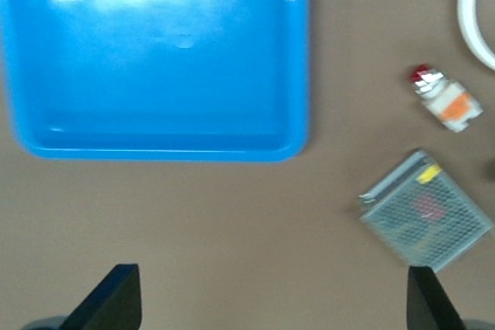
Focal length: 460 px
Input: Which side of centre, right or left, is the only one the perforated metal box located at [421, 214] is present in?
Output: right
Input: If the photo were rotated 360 degrees, which side would the perforated metal box located at [421, 214] end up on, left or right?
Output: right
